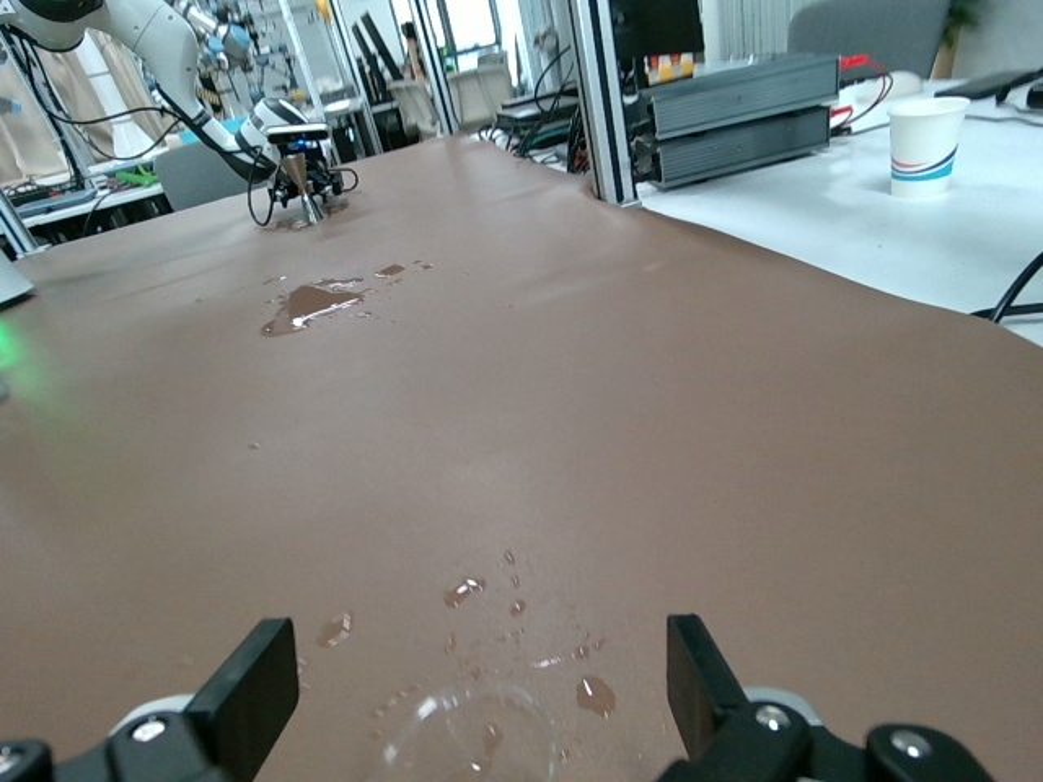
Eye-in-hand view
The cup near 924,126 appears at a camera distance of 23.9 inches.
